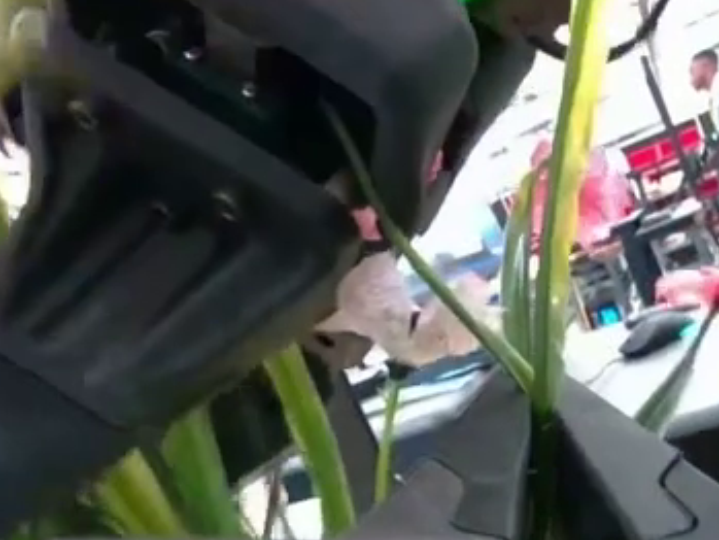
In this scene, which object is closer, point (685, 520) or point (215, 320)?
point (685, 520)

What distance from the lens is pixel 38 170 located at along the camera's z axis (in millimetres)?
109

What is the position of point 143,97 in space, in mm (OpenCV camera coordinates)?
(-28, -23, 94)

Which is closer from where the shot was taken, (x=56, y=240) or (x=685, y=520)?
(x=685, y=520)

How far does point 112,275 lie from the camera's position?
108mm

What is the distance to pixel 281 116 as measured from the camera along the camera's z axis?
0.317 feet

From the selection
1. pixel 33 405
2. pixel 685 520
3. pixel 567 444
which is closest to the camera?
pixel 685 520

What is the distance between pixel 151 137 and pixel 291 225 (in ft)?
0.07

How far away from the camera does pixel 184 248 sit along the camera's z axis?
10.7 cm

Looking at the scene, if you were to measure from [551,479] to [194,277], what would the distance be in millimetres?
60

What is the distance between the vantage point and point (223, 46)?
0.318ft

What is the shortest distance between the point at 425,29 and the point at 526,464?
0.05 metres

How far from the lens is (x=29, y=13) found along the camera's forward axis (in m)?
0.10

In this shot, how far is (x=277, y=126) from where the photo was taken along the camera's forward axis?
9.6cm

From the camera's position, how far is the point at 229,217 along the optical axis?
3.98 inches

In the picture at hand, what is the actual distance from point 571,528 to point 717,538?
0.090 feet

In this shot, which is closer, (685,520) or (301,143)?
(685,520)

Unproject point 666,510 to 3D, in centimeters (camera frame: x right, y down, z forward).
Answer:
(2.9, 2.3, 5.8)

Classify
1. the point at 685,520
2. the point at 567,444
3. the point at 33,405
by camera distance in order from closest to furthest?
the point at 685,520
the point at 567,444
the point at 33,405

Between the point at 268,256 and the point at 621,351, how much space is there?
3.046ft

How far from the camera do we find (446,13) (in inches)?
3.38

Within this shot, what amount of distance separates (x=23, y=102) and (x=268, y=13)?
0.05 m

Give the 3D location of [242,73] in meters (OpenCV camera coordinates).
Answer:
(-0.016, -0.027, 0.097)
